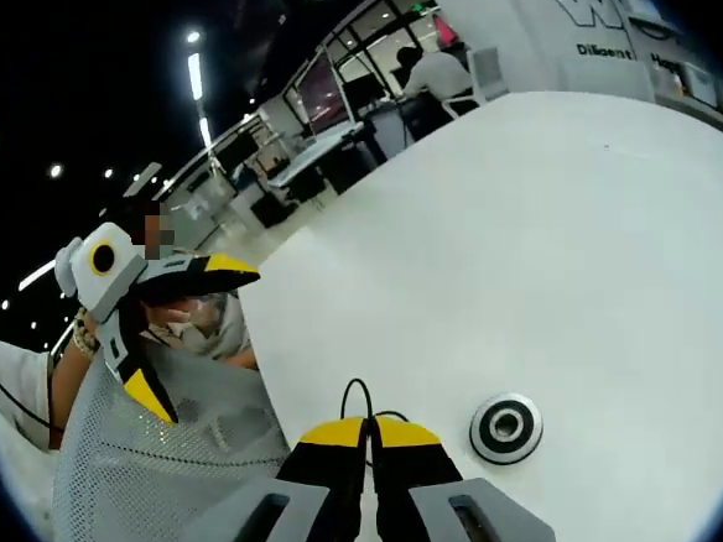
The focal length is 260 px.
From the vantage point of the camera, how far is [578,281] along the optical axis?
0.520ft

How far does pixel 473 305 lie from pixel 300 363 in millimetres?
178

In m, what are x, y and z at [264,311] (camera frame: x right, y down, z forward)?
(-0.146, 0.059, 0.372)

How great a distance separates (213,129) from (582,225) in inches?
200.27

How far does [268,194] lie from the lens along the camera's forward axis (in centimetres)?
314.8

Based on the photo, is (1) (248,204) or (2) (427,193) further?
(1) (248,204)

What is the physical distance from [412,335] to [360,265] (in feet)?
0.448

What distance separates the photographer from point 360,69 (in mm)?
3051

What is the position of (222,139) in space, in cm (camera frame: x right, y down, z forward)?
(-255.7, -244.5, 387.8)

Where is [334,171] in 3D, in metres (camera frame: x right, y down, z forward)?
(-0.253, -0.937, 2.330)

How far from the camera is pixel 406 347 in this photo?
20.6 centimetres

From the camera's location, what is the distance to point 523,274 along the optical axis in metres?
0.195

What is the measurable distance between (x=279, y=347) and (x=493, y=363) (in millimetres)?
234

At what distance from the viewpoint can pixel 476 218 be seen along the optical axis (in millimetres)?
278

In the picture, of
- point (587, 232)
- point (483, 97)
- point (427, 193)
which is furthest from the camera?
point (483, 97)

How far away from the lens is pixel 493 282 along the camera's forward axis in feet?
0.677

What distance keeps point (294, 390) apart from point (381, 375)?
95 millimetres

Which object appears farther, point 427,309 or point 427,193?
point 427,193

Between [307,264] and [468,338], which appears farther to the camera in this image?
[307,264]

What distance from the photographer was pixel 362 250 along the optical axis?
34.9 cm

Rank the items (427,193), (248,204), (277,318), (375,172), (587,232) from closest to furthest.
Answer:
(587,232)
(277,318)
(427,193)
(375,172)
(248,204)

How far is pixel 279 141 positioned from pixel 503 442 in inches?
163.67

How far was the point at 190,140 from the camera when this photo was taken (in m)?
3.357
